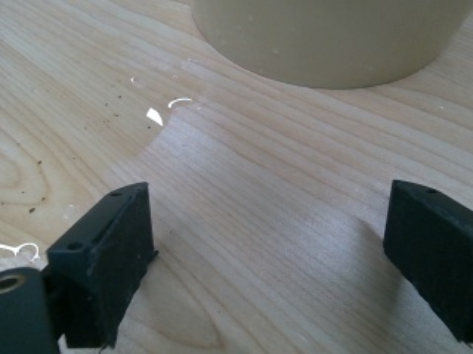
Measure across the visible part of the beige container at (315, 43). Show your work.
True span ≈ 10.1 cm
Edges: (212, 44), (445, 44)
Span in the image = 445 − 212 = 233 px
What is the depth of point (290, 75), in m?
0.135
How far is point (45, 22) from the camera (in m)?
0.159
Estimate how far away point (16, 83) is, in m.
0.138
